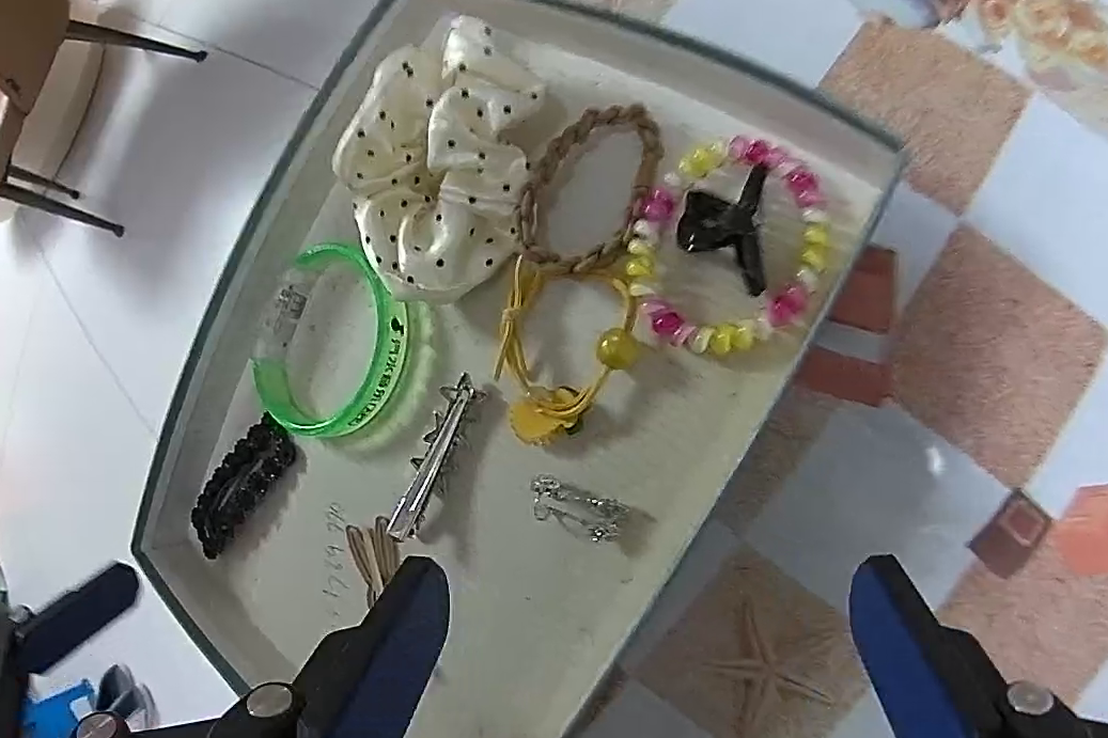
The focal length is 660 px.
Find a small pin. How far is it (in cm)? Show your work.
Position in the image: (586, 508)
Opposite edges: (531, 493), (622, 528)
Span in the image = √((622 - 531)² + (528 - 493)²) = 97 px
Actual span ≈ 3.3 cm
Distance from the camera = focal length · actual span / span in the image = 660 · 3.3 / 97 = 22.5 cm
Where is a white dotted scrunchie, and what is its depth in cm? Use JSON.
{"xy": [436, 172], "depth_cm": 21.6}
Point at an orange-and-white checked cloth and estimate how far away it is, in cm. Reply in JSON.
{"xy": [1040, 418], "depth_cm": 18.4}
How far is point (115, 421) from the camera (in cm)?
108.9
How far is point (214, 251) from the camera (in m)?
1.025
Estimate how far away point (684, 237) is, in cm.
20.5
